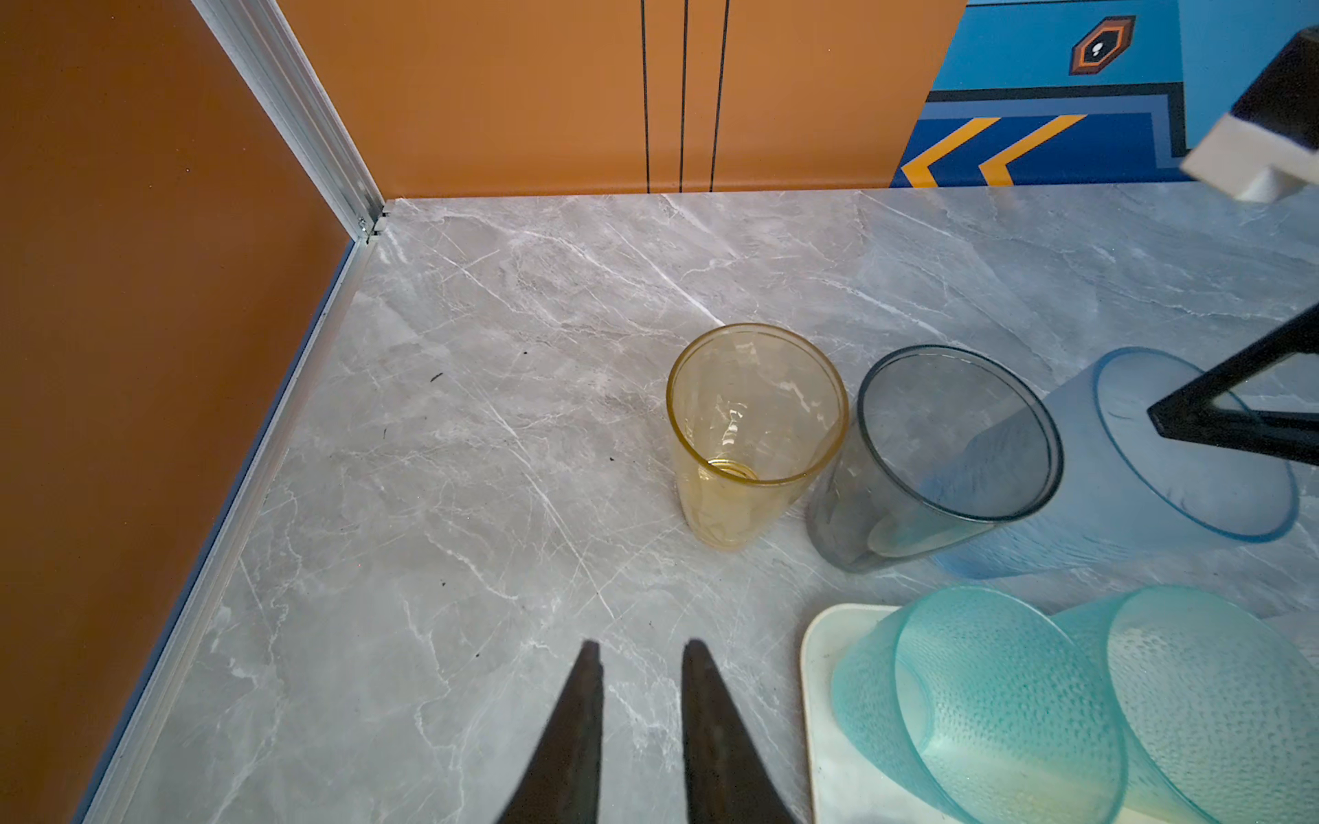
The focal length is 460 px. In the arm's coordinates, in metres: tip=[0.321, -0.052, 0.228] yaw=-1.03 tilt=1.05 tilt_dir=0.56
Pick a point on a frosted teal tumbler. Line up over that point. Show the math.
Frosted teal tumbler: pixel (973, 702)
Spot straight below the gripper: (648, 709)
Gap right in the picture ≈ 0.163 m
Gap up in the picture ≈ -0.001 m
Picture right, in the arm's axes = (cos(yaw), sin(yaw)) = (cos(-1.03), sin(-1.03)) = (0.515, -0.857)
Picture up, in the arm's axes = (-sin(yaw), cos(yaw)) = (0.857, 0.515)
Move = gap right * picture right + gap up * picture up = 0.163 * (0.515, -0.857) + (-0.001) * (0.857, 0.515) = (0.083, -0.140) m
Target = tip + move = (0.321, -0.052) + (0.083, -0.140) = (0.404, -0.192) m
Distance to move = sqrt(0.083^2 + (-0.140)^2) = 0.163 m
Lined up already (within 0.02 m)? 0.163 >= 0.02, so no
